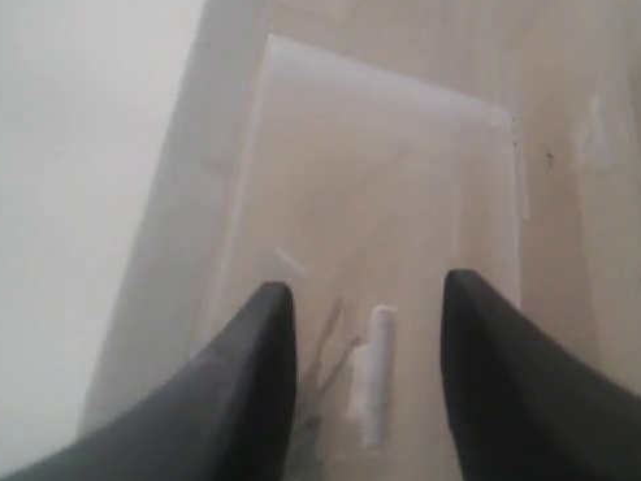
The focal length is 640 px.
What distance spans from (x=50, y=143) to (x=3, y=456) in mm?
68

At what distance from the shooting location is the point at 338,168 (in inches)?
7.03

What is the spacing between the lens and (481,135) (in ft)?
0.657

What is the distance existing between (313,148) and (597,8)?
0.148 metres

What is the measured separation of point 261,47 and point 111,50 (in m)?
0.042

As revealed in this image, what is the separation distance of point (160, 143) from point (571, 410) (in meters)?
0.121

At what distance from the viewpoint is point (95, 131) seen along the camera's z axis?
158 millimetres

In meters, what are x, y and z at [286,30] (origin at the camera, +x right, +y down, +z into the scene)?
(-0.010, -0.064, 0.192)

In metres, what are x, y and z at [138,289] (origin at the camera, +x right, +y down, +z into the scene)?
(-0.040, 0.011, 0.147)

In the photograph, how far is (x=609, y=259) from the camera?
0.643 feet

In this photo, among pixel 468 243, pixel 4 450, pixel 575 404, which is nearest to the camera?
pixel 575 404

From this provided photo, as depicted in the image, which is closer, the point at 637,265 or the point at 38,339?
the point at 38,339

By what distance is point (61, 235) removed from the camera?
14.6 centimetres

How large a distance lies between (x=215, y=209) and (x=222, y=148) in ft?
0.059

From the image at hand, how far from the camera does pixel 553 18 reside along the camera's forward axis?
236mm

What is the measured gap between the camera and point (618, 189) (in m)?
0.209

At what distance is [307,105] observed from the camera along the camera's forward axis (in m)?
0.183

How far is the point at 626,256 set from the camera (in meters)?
0.198

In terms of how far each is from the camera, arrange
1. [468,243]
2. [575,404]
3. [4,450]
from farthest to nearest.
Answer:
1. [468,243]
2. [4,450]
3. [575,404]

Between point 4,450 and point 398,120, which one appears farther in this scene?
point 398,120

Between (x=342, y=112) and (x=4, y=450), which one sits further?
(x=342, y=112)

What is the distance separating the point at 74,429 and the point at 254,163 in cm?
7.5

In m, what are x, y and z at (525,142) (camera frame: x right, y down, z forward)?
(0.067, -0.032, 0.205)
